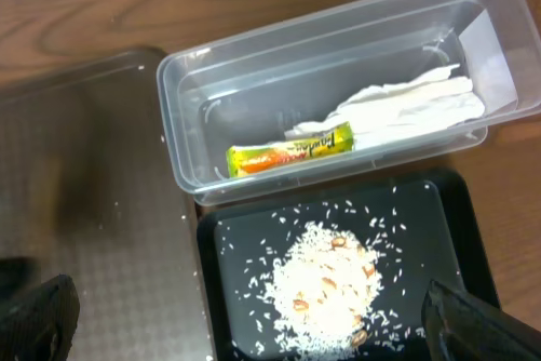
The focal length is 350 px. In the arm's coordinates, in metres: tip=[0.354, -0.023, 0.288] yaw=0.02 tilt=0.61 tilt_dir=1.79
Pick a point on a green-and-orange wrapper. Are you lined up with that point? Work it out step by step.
Green-and-orange wrapper: pixel (249, 159)
Where the gripper would land if it went straight down: (282, 256)
Gap right in the image ≈ -0.032 m
Gap up in the image ≈ 0.102 m
Image right, in the arm's axes = (cos(yaw), sin(yaw)) = (cos(0.02), sin(0.02)) = (1.000, 0.020)
Image up, in the arm's axes = (-sin(yaw), cos(yaw)) = (-0.020, 1.000)
Move = gap right × image right + gap up × image up = -0.032 × (1.000, 0.020) + 0.102 × (-0.020, 1.000) = (-0.034, 0.101) m
Goal = tip + move = (0.354, -0.023) + (-0.034, 0.101) = (0.320, 0.078) m
Length of the move = √((-0.034)² + 0.101²) = 0.107 m
Lined up (within 0.02 m)? 0.107 ≥ 0.02, so no
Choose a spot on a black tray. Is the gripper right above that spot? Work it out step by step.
Black tray: pixel (444, 256)
Where the gripper would land if it went straight down: (282, 256)
Gap right in the image ≈ 0.166 m
Gap up in the image ≈ 0.002 m
Image right, in the arm's axes = (cos(yaw), sin(yaw)) = (cos(0.02), sin(0.02)) = (1.000, 0.020)
Image up, in the arm's axes = (-sin(yaw), cos(yaw)) = (-0.020, 1.000)
Move = gap right × image right + gap up × image up = 0.166 × (1.000, 0.020) + 0.002 × (-0.020, 1.000) = (0.166, 0.005) m
Goal = tip + move = (0.354, -0.023) + (0.166, 0.005) = (0.520, -0.018) m
Length of the move = √(0.166² + 0.005²) = 0.166 m
Lined up (within 0.02 m)? 0.166 ≥ 0.02, so no
